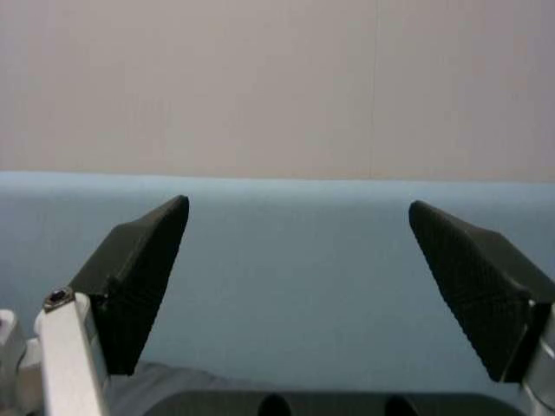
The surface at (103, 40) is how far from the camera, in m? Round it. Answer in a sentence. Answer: In this image, the depth of the surface at (103, 40) is roughly 0.49 meters.
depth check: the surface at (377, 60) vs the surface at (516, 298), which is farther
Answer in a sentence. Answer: Of the surface at (377, 60) and the surface at (516, 298), the one sitting further away is the surface at (377, 60).
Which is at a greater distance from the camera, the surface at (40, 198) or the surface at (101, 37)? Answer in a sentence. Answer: As for the surface at (40, 198) and the surface at (101, 37), the farther away is the surface at (101, 37).
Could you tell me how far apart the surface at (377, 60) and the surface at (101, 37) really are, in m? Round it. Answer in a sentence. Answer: The segment joining the surface at (377, 60) and the surface at (101, 37) has a length of 0.47 meters.
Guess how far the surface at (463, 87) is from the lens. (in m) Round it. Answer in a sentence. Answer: Looking through the camera, the surface at (463, 87) is about 0.42 meters away.
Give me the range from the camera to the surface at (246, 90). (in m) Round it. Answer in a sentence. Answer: From the viewpoint of this photo, the surface at (246, 90) is 0.46 meters away.
